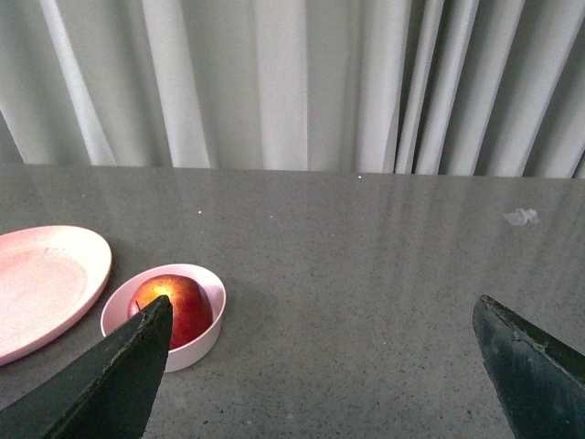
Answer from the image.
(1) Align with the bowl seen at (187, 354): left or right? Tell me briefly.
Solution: Left, I think.
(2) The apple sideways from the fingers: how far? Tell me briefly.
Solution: Roughly 10.4cm to the left for the apple.
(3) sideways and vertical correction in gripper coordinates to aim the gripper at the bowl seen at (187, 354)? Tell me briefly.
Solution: Go 10.7cm to the left and 20.7cm down.
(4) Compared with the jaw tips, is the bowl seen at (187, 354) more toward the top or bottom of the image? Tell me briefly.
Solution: The bowl seen at (187, 354) is closer to the bottom edge than the jaw tips.
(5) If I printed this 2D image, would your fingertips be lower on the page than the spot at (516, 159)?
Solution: Yes.
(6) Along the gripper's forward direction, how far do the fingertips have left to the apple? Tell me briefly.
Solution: Close to 18.2cm.
